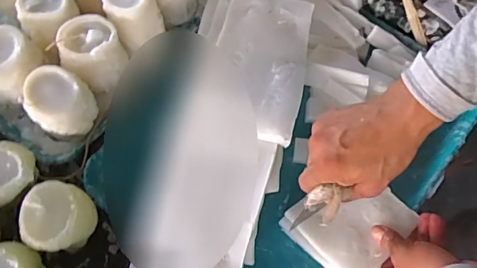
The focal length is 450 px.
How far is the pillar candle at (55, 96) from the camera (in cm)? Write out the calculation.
Edge pixels: (22, 103), (96, 103)
True size ≈ 8.7 cm
Size in pixels = 96 - 22 = 74 px
Distance = focal length · true size / size in pixels = 450 · 8.7 / 74 = 52.9 cm
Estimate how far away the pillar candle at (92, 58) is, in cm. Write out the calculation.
Edge pixels: (94, 14), (94, 92)
True size ≈ 9.7 cm
Size in pixels = 92 - 14 = 78 px
Distance = focal length · true size / size in pixels = 450 · 9.7 / 78 = 56.0 cm
